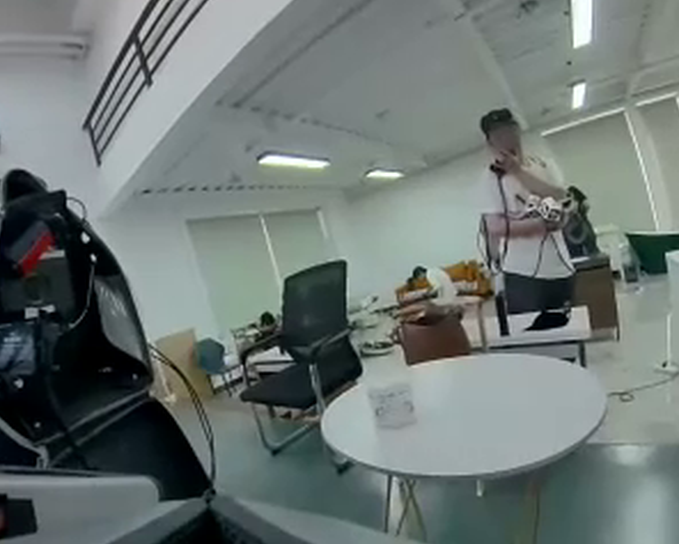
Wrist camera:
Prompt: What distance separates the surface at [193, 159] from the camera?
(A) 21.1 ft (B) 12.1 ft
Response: (B) 12.1 ft

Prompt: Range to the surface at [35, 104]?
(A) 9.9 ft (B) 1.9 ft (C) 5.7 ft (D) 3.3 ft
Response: (A) 9.9 ft

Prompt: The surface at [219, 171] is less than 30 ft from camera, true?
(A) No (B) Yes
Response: (B) Yes

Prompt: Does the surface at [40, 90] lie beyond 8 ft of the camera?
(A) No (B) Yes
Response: (B) Yes

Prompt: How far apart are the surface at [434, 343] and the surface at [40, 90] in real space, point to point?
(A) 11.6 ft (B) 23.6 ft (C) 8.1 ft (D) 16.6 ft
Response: (D) 16.6 ft

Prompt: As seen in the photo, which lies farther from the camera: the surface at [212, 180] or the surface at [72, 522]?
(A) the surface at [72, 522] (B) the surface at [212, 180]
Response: (B) the surface at [212, 180]

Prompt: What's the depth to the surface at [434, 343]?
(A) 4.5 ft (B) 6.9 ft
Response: (A) 4.5 ft

